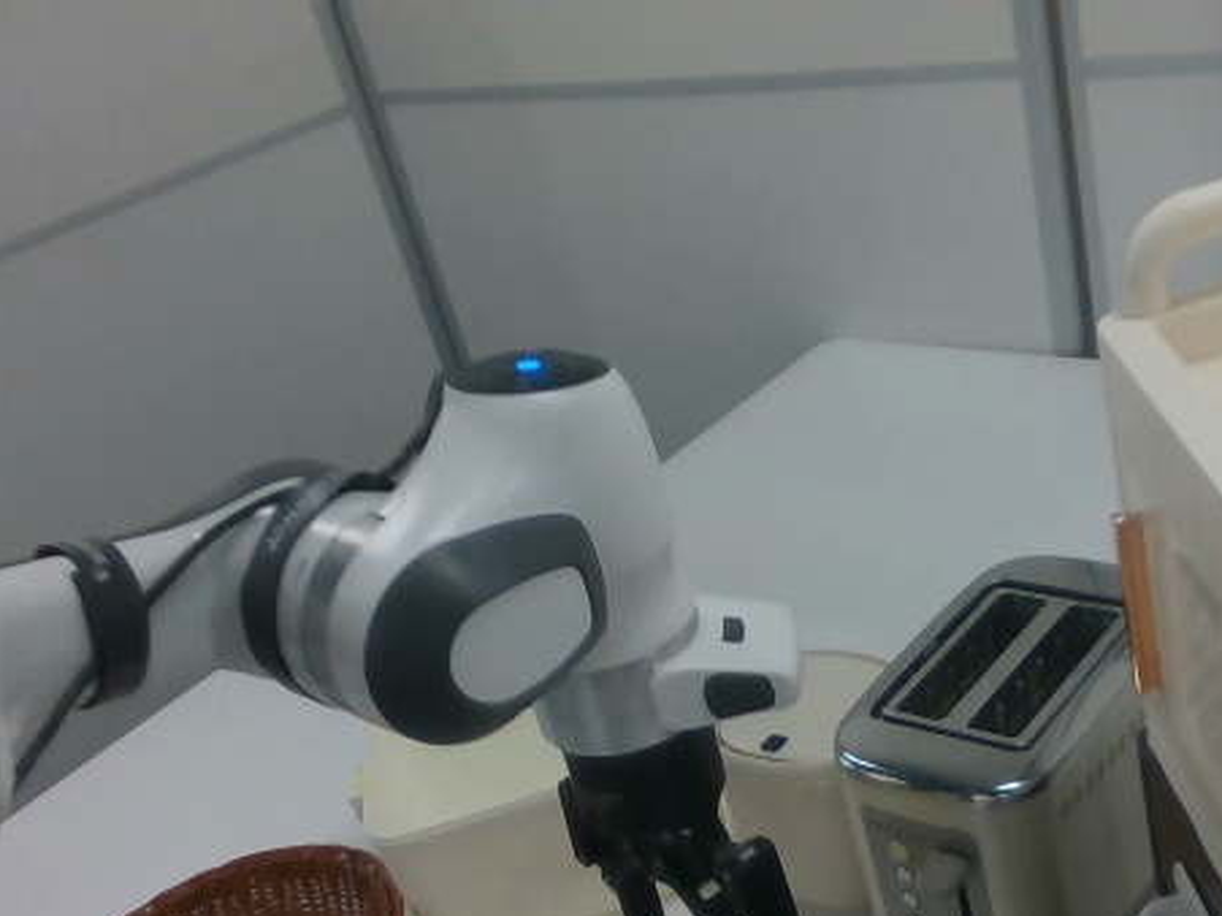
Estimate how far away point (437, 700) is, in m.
0.647
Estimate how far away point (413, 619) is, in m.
0.634
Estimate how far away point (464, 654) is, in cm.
64.5
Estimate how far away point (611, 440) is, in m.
0.688
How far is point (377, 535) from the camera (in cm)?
65.3
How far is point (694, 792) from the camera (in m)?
0.785
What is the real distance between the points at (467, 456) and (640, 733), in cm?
15.7
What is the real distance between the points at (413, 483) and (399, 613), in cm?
6.1
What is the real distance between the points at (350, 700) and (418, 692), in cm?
3.4
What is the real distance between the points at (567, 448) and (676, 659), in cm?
11.5
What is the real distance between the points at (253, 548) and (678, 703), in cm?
19.5
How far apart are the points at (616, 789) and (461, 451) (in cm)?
18.9
